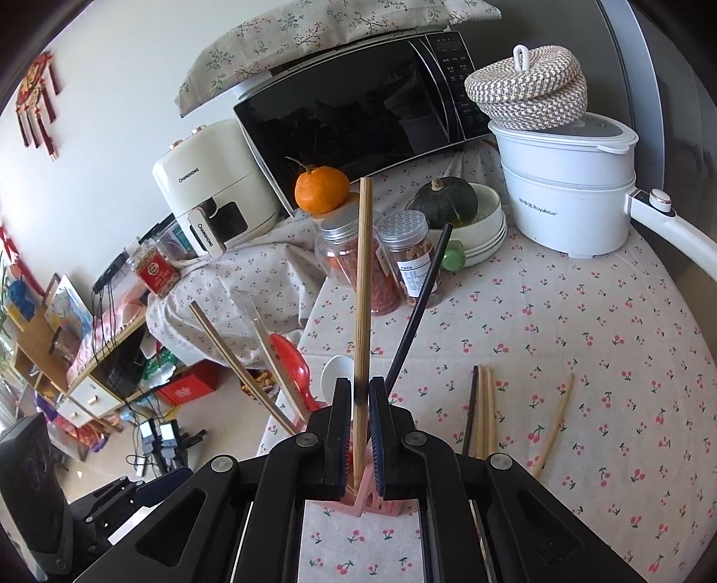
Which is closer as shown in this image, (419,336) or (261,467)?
(261,467)

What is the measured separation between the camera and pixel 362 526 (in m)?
0.204

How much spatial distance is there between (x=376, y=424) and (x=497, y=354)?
0.774ft

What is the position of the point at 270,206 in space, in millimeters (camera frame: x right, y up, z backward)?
(-203, 248, -567)

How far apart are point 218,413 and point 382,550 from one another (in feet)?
2.716

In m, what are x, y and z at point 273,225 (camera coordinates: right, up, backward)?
(-0.198, 0.204, -0.585)

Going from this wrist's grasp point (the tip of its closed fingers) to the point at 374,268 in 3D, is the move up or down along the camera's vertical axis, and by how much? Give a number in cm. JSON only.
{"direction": "up", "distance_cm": 9.4}

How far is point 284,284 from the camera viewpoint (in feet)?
1.904

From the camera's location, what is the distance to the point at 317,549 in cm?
19.6

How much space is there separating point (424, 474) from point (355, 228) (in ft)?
0.881

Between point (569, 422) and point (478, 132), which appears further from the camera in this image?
point (478, 132)

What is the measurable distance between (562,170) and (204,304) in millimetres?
706

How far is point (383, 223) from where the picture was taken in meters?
0.316

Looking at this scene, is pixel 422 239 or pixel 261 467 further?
pixel 422 239

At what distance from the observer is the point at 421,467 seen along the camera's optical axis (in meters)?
0.070

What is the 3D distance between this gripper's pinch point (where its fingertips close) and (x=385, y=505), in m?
0.121

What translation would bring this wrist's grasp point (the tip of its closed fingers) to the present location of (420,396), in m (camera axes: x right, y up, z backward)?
(0.063, -0.049, -0.152)

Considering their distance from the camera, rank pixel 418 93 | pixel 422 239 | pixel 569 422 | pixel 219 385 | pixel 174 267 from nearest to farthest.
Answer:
1. pixel 569 422
2. pixel 422 239
3. pixel 418 93
4. pixel 174 267
5. pixel 219 385

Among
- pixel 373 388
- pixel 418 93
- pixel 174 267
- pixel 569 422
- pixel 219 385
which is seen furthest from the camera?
pixel 219 385

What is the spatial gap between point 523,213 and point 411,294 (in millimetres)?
209

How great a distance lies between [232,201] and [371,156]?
0.978 feet

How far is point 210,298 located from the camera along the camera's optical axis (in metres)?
0.566

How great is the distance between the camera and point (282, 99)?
0.344 meters

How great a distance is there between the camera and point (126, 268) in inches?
29.12

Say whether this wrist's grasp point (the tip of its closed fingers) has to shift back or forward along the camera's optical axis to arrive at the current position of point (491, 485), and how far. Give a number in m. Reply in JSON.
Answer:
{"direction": "back", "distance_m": 0.071}

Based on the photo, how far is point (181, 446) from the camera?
0.672 metres

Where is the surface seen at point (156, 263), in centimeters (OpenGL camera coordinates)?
(-52.1, 13.2, -55.4)
